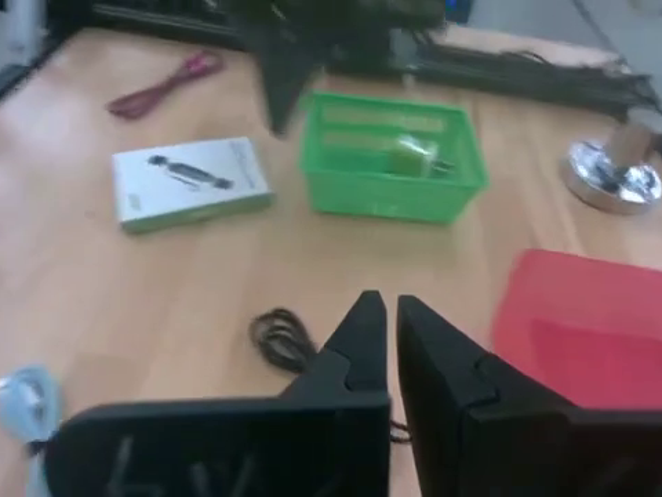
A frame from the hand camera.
**How far back from the lens is the spot at pixel (370, 276)?
1) 0.132 m
2) 0.081 m
3) 0.216 m
4) 0.352 m**
4

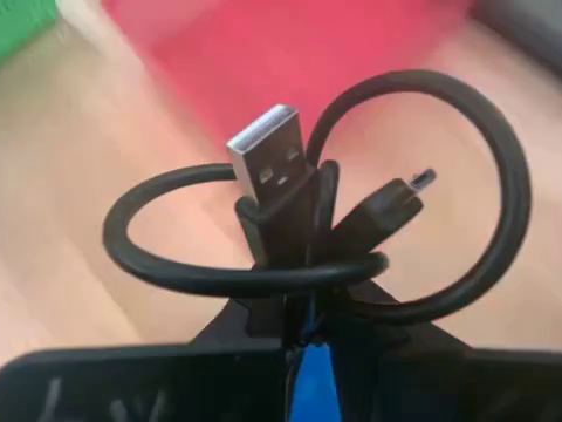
**How far back from the lens is the spot at pixel (550, 148)?
1) 0.307 m
2) 0.492 m**
1

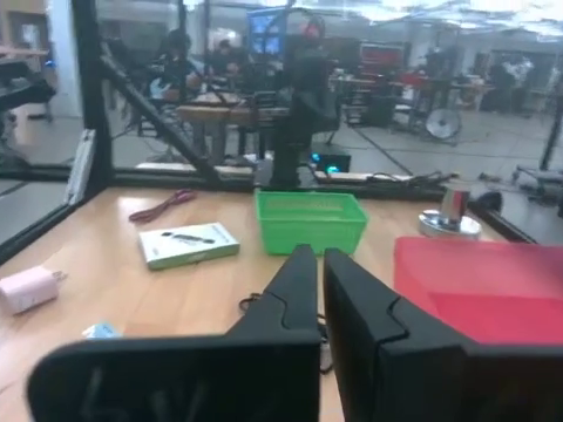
**How far back from the lens is the spot at pixel (94, 249)?
1) 0.245 m
2) 0.510 m**
2

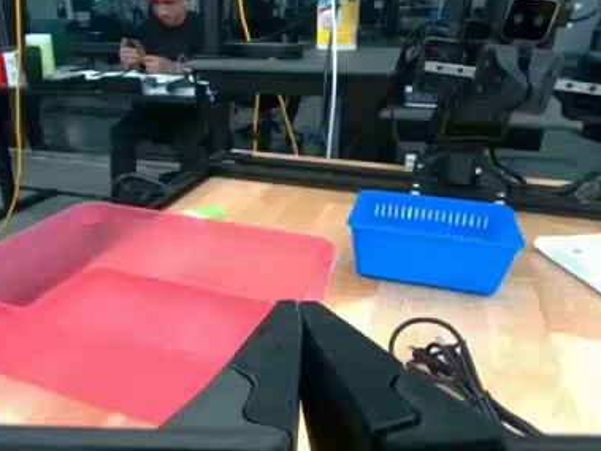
**How far back from the lens is the spot at pixel (520, 313)?
1) 0.121 m
2) 0.465 m
3) 0.237 m**
2

